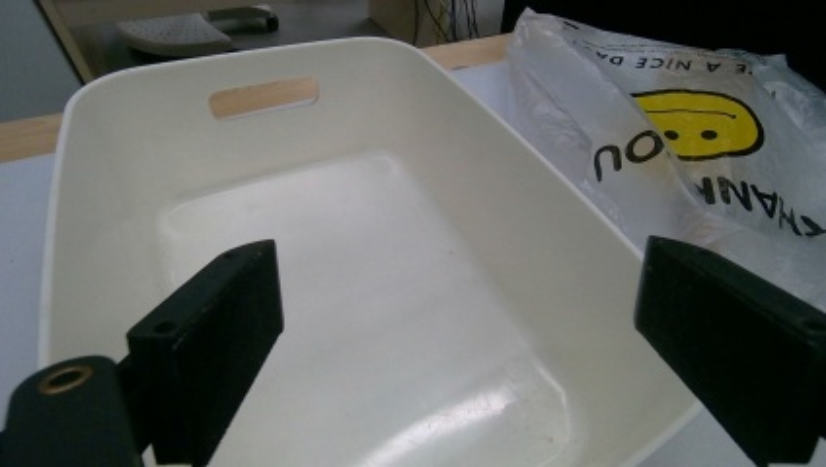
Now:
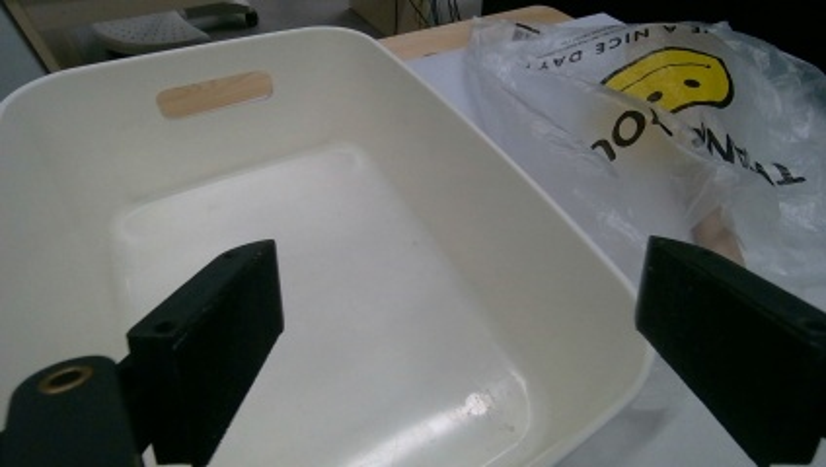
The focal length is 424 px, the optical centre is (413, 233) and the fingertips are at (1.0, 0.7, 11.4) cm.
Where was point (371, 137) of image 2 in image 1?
[408, 145]
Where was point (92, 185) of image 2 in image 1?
[142, 180]
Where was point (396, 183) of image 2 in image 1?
[431, 191]
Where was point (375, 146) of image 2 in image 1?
[411, 154]
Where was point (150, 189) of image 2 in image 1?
[195, 187]
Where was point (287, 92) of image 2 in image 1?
[332, 98]
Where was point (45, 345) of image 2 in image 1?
[94, 331]
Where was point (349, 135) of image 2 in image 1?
[386, 142]
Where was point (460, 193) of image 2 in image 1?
[500, 201]
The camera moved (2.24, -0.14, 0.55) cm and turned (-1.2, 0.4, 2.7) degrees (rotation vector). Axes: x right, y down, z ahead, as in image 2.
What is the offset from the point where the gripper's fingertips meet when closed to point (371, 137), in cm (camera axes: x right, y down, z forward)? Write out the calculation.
Match in image 1: (408, 145)
Lens distortion: small
Without the rotation = (408, 145) rotated by (1.2, -0.4, -2.7) degrees = (401, 136)
Parallax in x = 401 - 371 = 30 px
Pixels from centre = 401 - 413 = -12 px
Depth = (focal length · move right - pixels from centre · move ahead) / parallax = (424 · 2.24 - (-12) · 0.55) / 30 = (949.76 - (-6.6)) / 30 = 956.36 / 30 = 31.9 cm
Right of the camera = (x - centre x) · depth / focal length = (371 - 413) · 31.9 / 424 = -3.2 cm
Down from the camera = (y - centre y) · depth / focal length = (137 - 233) · 31.9 / 424 = -7.2 cm
From the fingertips = (right, down, depth) - fingertips = (-3.2, -7.2, 31.9) - (1.0, 0.7, 11.4) = (-4.2, -7.9, 20.5) cm
Would the fingertips close on that exact spot? no
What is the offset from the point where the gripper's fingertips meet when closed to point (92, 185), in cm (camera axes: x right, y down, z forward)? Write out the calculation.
Match in image 1: (142, 180)
Lens distortion: small
Without the rotation = (142, 180) rotated by (1.2, -0.4, -2.7) degrees = (135, 184)
Parallax in x = 135 - 92 = 43 px
Pixels from centre = 135 - 413 = -278 px
Depth = (focal length · move right - pixels from centre · move ahead) / parallax = (424 · 2.24 - (-278) · 0.55) / 43 = (949.76 - (-152.9)) / 43 = 1102.66 / 43 = 25.6 cm
Right of the camera ≈ -19.6 cm
Down from the camera ≈ -2.9 cm
From the fingertips = (right, down, depth) - fingertips = (-19.6, -2.9, 25.6) - (1.0, 0.7, 11.4) = (-20.6, -3.6, 14.2) cm
Would the fingertips close on that exact spot? no
